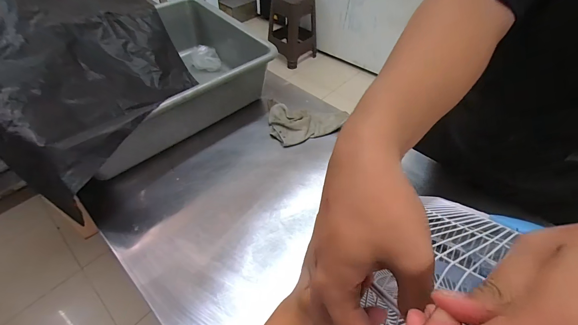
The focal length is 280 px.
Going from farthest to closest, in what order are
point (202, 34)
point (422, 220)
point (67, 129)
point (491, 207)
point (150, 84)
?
point (202, 34) > point (150, 84) > point (491, 207) > point (67, 129) > point (422, 220)

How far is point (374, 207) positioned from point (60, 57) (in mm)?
800

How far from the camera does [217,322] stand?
46.2 cm

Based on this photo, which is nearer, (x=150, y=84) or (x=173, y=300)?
(x=173, y=300)

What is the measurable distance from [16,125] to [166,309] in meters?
0.442

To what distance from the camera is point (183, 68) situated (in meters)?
0.876

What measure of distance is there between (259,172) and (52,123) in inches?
16.76

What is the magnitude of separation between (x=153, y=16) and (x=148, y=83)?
0.716 ft

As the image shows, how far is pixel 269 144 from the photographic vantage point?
29.08 inches

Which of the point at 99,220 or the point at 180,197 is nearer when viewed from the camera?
the point at 99,220

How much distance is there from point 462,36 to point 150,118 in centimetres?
55.0

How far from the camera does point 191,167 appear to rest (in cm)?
68.4

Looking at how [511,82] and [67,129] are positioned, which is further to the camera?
[67,129]

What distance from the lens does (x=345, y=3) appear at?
2450mm

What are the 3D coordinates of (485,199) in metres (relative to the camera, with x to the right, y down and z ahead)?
(0.449, 0.084, 0.629)

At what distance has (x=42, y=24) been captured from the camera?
674mm

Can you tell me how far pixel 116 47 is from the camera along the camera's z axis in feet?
2.468

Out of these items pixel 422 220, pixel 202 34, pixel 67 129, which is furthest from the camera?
pixel 202 34

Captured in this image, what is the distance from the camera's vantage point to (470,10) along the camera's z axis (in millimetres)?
269

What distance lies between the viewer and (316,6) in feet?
8.354

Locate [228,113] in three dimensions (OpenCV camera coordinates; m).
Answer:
(-0.180, -0.146, 0.820)

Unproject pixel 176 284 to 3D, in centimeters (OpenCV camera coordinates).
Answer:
(-20.1, 21.7, 48.9)

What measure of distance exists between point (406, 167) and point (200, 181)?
508 millimetres
